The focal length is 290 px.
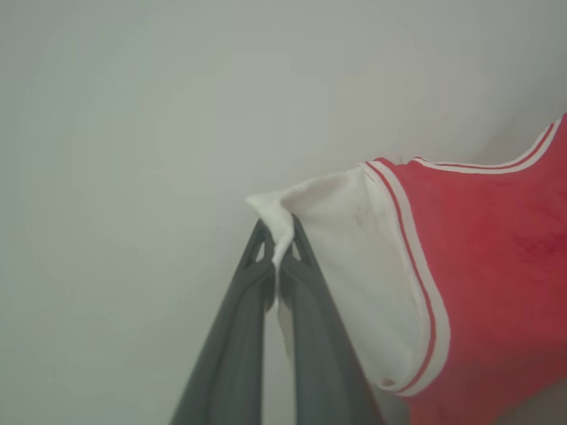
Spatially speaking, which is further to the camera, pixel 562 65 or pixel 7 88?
pixel 562 65

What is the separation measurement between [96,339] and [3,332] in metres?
0.095

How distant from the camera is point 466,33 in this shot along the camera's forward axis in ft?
0.886

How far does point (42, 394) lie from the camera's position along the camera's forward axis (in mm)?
340

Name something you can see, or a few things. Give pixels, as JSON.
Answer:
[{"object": "garment", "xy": [532, 248]}, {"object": "white sleeve", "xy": [349, 248]}]

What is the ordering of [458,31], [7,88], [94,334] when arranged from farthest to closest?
[94,334]
[458,31]
[7,88]

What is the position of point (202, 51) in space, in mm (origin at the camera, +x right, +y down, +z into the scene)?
(-69, -137, 239)

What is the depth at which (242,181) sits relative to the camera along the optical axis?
0.286 m

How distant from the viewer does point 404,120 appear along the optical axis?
0.291 metres

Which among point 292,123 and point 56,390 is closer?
point 292,123

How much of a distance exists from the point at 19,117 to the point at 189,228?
0.554 feet

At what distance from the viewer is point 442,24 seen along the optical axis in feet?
0.866

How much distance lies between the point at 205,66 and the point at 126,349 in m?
0.318

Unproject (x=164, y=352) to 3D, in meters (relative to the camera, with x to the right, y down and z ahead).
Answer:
(-0.141, 0.166, 0.344)

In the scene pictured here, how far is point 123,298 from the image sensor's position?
1.019 feet

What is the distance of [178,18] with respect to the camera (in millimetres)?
227

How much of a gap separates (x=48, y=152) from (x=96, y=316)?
17.7cm

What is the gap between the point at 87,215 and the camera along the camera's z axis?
27.2 centimetres
